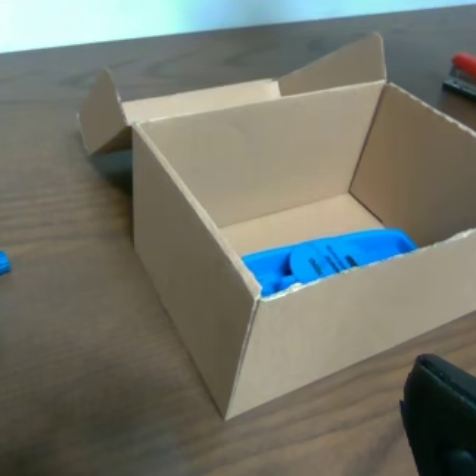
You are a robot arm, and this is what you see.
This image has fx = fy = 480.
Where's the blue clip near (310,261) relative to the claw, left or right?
The blue clip near (310,261)? right.
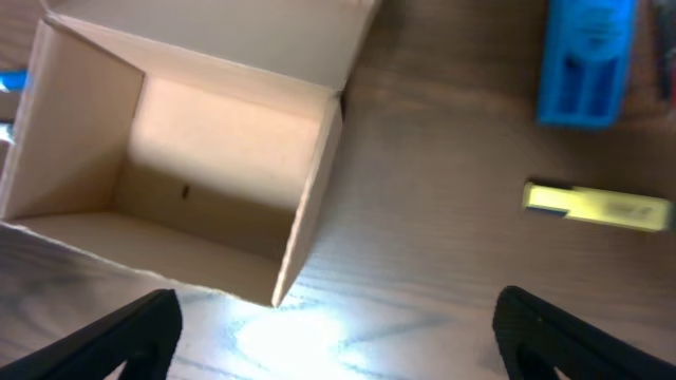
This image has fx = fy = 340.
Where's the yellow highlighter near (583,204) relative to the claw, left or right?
The yellow highlighter near (583,204)? right.
